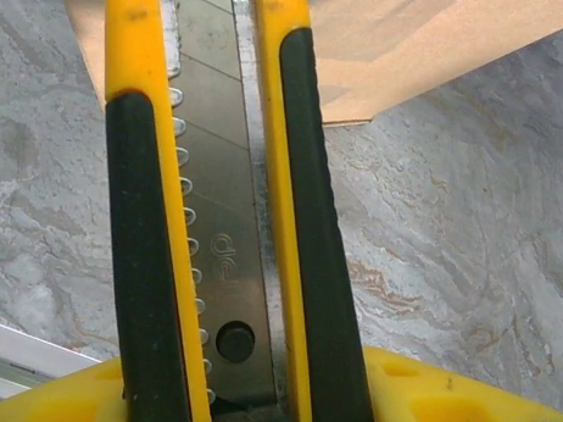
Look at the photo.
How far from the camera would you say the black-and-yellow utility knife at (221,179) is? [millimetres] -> Roughly 78mm.
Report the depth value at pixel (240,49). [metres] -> I'd estimate 0.078m.
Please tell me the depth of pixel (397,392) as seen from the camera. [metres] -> That's 0.073m.
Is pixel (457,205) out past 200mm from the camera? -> yes
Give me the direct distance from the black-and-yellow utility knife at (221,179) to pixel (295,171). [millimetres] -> Around 15mm.
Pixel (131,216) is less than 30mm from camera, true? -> no
